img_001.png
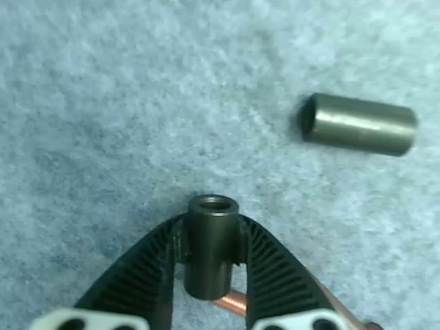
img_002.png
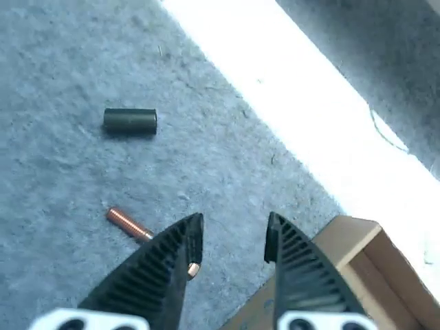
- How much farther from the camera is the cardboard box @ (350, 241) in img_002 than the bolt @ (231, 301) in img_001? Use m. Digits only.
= 0.071
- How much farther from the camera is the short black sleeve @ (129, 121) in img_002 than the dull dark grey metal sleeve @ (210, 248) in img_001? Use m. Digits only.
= 0.106
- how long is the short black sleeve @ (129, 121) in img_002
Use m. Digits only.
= 0.035
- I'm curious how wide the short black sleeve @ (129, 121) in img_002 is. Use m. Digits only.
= 0.019
